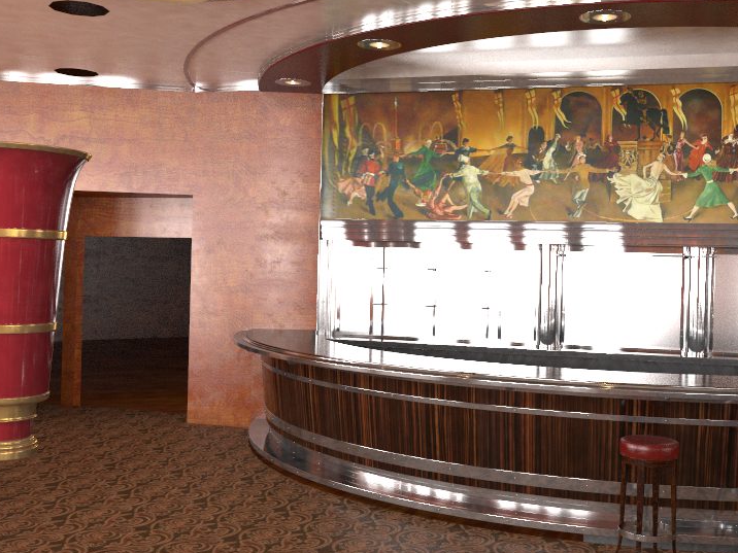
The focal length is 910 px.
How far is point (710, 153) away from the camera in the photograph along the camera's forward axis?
8.44 meters

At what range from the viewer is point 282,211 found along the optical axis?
968 cm

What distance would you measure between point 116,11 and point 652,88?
16.1 ft

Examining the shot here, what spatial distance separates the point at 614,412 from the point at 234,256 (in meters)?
5.02

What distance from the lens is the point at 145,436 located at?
9171 millimetres

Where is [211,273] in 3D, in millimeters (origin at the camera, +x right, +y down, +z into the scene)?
(-1671, -34, 9843)

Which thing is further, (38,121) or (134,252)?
(134,252)

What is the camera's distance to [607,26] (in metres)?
6.56

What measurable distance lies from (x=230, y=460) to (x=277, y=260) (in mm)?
2399

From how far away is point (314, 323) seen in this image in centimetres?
970

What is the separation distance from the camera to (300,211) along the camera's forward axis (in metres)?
9.68

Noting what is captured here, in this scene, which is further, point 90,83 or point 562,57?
point 90,83

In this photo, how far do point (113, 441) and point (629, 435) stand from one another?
514cm

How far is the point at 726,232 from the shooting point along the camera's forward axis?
329 inches

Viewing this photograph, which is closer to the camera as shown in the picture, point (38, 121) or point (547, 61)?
point (547, 61)

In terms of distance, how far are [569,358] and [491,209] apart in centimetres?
168

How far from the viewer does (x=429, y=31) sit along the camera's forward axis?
6910 mm

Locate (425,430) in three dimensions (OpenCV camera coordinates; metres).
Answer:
(0.40, 1.11, 6.54)

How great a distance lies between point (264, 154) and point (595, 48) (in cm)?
355

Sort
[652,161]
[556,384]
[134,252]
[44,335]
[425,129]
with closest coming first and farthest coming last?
[44,335], [556,384], [652,161], [425,129], [134,252]

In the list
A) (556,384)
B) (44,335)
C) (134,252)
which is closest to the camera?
(44,335)

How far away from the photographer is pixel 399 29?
6.88 meters

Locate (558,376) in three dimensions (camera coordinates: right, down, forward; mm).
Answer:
(1257, 664, 6026)
